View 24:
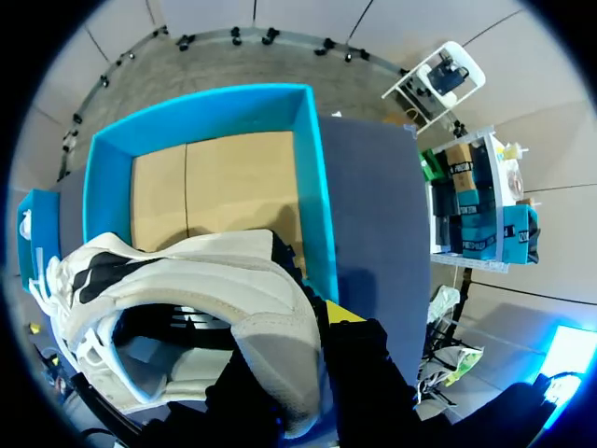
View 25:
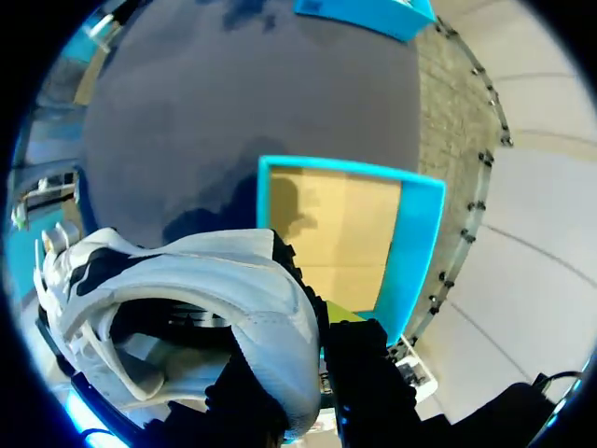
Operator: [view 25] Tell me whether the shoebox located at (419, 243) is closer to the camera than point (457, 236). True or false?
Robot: true
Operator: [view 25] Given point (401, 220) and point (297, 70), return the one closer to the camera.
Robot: point (297, 70)
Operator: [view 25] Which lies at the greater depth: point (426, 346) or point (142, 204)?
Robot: point (426, 346)
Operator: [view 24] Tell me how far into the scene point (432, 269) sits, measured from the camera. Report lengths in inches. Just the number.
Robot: 54.9
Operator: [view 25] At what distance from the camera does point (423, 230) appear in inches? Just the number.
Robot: 13.0
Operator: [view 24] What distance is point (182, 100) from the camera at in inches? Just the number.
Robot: 7.0
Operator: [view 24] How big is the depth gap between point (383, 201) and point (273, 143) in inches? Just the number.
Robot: 2.5
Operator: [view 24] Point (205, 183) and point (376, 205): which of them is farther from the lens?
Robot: point (376, 205)
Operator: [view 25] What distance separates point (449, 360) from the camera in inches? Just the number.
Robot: 47.4
